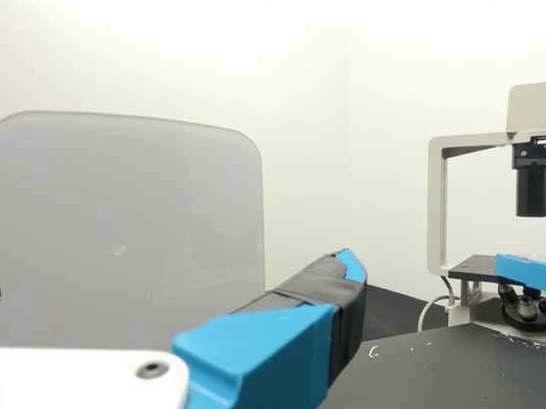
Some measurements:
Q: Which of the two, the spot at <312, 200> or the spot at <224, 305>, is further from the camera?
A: spot at <312, 200>
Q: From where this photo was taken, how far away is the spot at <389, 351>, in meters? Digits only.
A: 0.461
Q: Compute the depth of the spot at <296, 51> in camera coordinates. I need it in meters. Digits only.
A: 1.346
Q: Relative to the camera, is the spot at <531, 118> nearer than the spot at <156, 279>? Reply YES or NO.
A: NO
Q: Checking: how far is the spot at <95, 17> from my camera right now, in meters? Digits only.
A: 1.070
